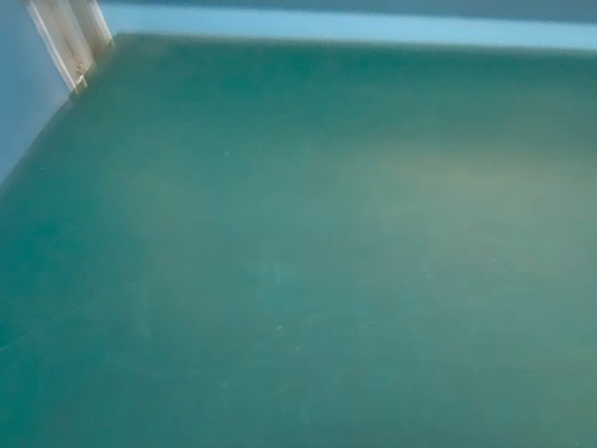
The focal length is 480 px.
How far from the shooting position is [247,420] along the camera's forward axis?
7.55 inches

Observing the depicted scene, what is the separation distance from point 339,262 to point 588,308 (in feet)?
0.401

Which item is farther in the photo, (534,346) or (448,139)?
(448,139)

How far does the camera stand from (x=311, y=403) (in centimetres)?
19.3

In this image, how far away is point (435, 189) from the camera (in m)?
0.270

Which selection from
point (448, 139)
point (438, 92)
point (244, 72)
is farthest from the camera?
point (244, 72)

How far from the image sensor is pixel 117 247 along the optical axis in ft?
0.886

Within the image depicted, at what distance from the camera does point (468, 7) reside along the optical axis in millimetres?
356

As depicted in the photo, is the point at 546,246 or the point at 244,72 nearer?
the point at 546,246

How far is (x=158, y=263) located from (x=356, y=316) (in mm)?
104

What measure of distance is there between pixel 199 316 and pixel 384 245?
0.311 feet

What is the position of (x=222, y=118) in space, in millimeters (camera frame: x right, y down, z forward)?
(-45, -59, 338)

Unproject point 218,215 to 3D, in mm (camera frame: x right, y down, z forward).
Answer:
(-41, -2, 277)

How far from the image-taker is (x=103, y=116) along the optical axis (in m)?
0.354

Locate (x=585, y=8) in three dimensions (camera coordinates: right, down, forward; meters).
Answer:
(0.201, -0.139, 0.337)

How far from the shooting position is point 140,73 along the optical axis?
387mm

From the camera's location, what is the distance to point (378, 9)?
373mm

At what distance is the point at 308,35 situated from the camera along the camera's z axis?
15.72 inches

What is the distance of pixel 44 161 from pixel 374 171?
19.4 centimetres

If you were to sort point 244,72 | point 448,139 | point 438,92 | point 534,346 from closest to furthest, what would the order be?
point 534,346, point 448,139, point 438,92, point 244,72

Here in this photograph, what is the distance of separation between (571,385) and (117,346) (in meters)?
0.199

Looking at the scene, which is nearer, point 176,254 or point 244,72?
point 176,254

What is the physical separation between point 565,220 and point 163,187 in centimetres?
22.3
